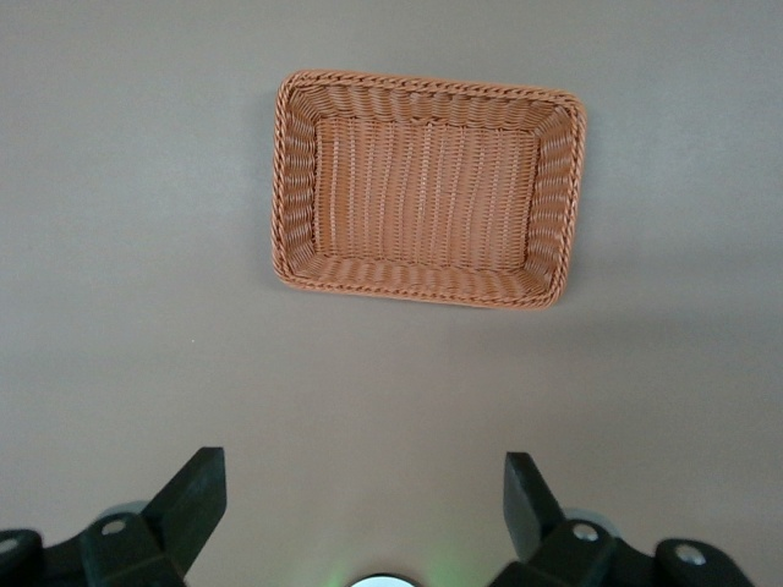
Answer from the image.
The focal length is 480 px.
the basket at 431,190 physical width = 34.2 centimeters
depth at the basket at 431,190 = 59.1 centimeters
